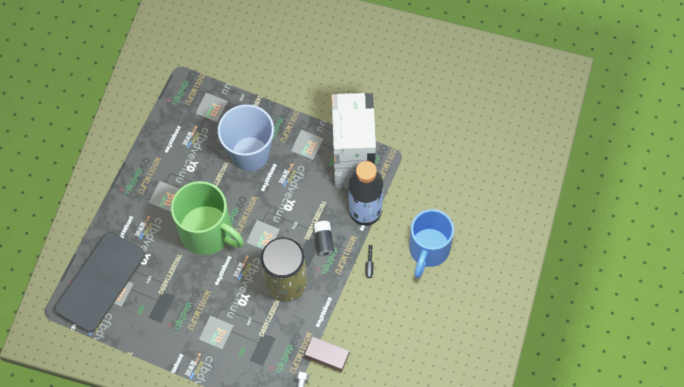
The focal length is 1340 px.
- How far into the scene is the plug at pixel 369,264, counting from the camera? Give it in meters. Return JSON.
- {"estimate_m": 2.13}
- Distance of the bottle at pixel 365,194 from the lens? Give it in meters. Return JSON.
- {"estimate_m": 2.05}
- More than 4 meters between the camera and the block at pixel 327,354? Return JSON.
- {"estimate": false}
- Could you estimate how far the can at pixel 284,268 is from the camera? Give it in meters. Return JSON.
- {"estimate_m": 2.01}
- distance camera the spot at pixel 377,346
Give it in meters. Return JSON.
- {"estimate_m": 2.09}
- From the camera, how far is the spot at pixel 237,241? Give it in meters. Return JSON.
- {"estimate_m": 2.09}
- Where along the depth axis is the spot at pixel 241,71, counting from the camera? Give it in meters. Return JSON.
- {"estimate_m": 2.28}
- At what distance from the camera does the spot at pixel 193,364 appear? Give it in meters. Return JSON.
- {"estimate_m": 2.08}
